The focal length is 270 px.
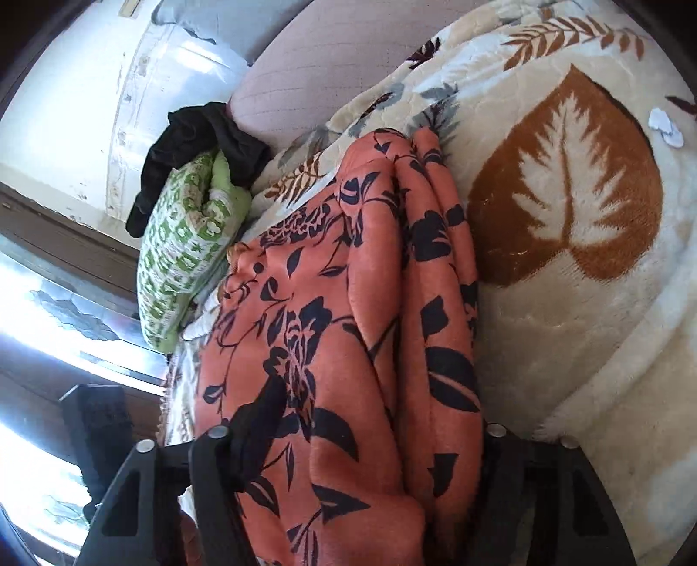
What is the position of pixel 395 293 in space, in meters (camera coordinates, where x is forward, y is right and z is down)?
(0.090, 0.014, -0.005)

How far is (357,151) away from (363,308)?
142 mm

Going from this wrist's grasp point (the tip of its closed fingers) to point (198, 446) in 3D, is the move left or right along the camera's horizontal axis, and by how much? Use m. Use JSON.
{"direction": "left", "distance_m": 0.050}

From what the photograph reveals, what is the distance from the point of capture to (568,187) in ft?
0.291

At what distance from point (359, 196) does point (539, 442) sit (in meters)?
0.140

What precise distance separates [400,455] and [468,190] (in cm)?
13.9

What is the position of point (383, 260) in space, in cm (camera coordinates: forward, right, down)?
(9.7, 1.1, -1.7)

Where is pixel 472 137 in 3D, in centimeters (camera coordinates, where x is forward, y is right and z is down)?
(14.0, 8.0, -11.3)

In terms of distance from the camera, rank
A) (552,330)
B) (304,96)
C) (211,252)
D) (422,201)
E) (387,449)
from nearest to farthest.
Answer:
(387,449) < (552,330) < (422,201) < (304,96) < (211,252)

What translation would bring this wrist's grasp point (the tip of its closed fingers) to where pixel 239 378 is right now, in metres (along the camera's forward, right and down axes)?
(0.023, -0.072, 0.008)

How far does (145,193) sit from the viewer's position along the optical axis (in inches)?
16.32

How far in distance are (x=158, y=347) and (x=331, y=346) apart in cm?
72.1

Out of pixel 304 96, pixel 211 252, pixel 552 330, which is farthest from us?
pixel 211 252

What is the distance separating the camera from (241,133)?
0.347 m

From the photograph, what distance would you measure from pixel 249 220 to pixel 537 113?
452 mm

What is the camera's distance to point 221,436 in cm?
7.2

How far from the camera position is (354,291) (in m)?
0.094

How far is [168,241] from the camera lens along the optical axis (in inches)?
15.07

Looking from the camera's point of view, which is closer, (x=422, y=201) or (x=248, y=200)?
(x=422, y=201)

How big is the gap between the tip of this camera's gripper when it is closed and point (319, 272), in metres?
0.057

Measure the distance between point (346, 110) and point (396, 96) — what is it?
9.9 centimetres

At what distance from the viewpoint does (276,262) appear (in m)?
0.197

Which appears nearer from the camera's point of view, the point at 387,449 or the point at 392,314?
the point at 387,449

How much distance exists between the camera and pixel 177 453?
0.214 feet

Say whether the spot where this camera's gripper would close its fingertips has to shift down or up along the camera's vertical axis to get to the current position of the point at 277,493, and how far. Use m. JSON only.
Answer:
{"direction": "down", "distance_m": 0.046}

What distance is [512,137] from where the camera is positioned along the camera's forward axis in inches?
4.60

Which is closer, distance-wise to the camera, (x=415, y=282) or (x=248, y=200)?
(x=415, y=282)
